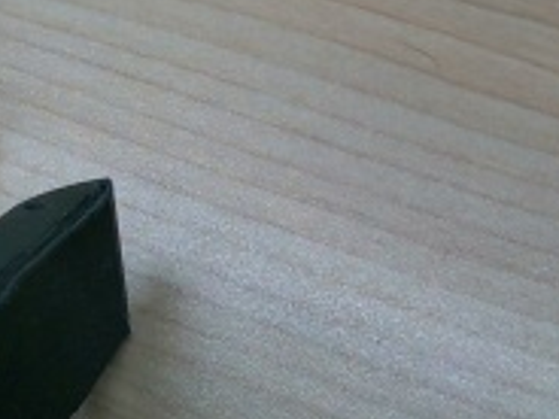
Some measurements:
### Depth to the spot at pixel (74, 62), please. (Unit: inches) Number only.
4.8

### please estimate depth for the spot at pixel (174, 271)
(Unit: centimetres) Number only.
10.4

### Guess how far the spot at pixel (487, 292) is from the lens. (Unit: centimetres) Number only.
9.6

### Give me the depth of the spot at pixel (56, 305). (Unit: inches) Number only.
2.9

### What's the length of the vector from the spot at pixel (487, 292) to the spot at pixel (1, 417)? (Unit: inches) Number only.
2.5

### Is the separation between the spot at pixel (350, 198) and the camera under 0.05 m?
no

